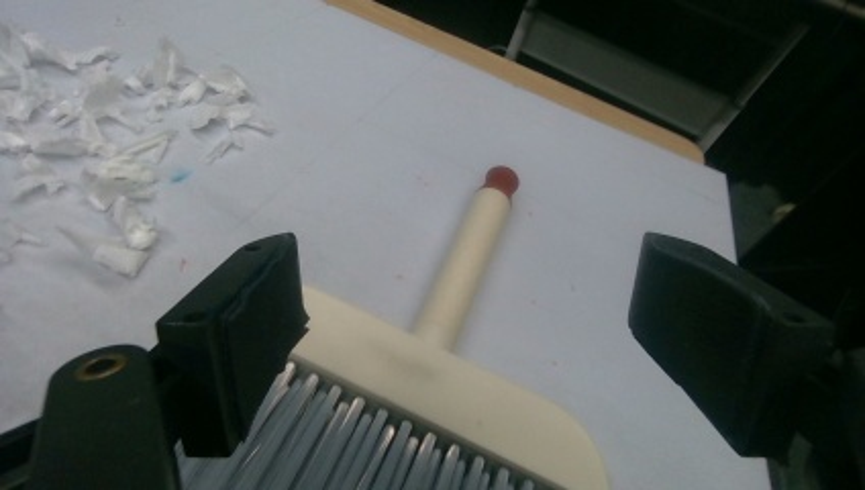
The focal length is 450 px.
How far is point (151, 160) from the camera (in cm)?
23.9
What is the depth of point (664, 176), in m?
0.367
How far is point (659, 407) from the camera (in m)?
0.217
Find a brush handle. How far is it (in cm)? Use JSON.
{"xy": [439, 321], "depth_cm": 20.7}
